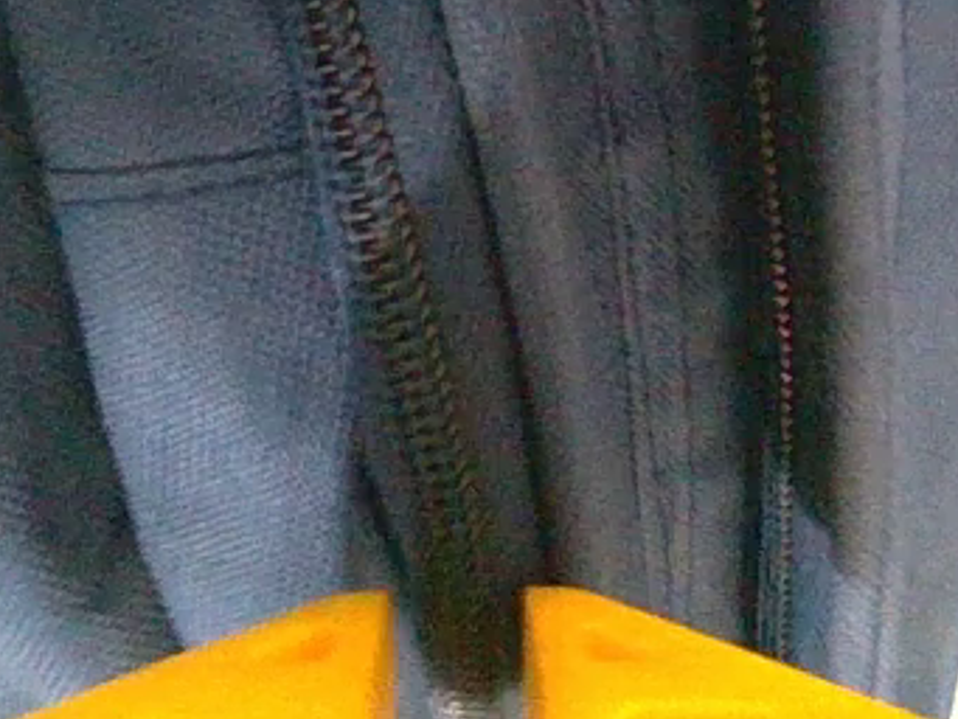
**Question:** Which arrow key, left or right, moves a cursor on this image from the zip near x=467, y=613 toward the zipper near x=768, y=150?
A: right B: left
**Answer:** A

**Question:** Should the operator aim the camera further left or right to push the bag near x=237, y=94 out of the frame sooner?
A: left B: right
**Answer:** B

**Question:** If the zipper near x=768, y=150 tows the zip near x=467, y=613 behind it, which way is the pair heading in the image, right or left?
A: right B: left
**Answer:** A

